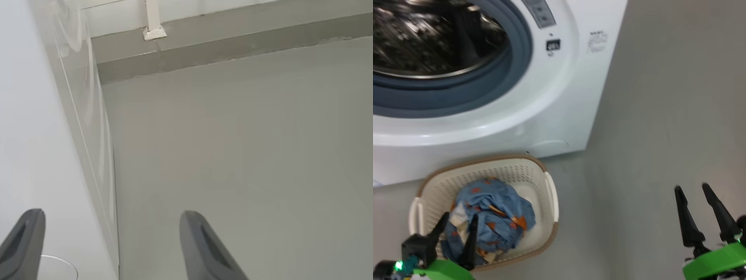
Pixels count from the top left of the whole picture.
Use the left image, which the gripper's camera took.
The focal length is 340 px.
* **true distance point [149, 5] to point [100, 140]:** 24.4 inches
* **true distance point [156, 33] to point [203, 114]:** 13.7 inches
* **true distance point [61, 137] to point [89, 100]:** 6.5 inches
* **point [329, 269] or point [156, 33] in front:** point [329, 269]
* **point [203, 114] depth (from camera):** 33.9 inches
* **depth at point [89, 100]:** 18.4 inches
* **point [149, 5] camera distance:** 40.0 inches
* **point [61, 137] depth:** 12.3 inches
